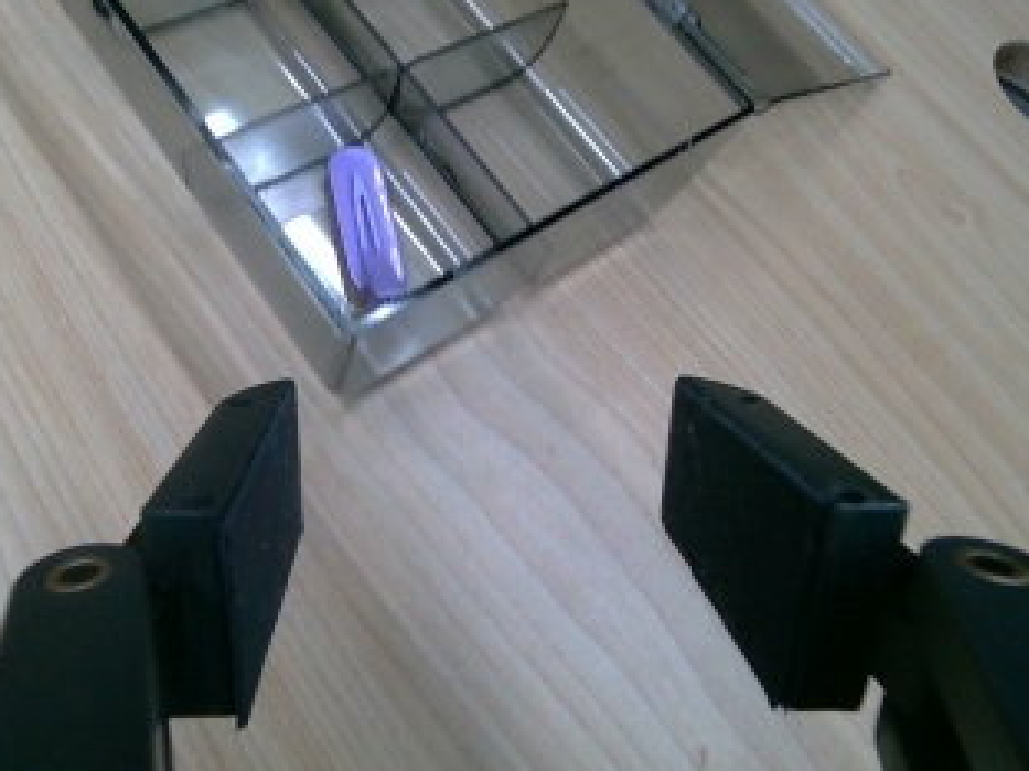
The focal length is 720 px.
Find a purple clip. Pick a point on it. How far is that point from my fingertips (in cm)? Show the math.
Where the fingertips would meet: pixel (479, 422), depth: about 11.2 cm
Purple clip: pixel (358, 173), depth: about 18.6 cm
Ahead = object depth - fingertip depth = 18.6 - 11.2 = 7.4 cm
Right of the fingertips: about -2.5 cm
Down from the fingertips: about -6.0 cm
Total distance = sqrt(ahead^2 + right^2 + down^2) = sqrt(7.4^2 + (-2.5)^2 + (-6.0)^2) = 9.8 cm
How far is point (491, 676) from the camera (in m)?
0.157
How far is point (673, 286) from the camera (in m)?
0.207
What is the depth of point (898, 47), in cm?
27.3
